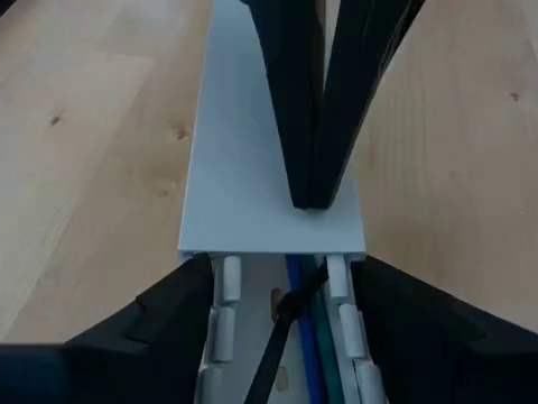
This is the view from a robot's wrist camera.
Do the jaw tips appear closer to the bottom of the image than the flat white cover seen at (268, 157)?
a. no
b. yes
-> b
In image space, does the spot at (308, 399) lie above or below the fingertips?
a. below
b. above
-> a
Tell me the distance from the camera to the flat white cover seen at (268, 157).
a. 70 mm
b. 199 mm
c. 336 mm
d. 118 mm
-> d
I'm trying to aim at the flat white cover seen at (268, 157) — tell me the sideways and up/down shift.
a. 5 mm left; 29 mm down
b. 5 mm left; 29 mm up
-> b
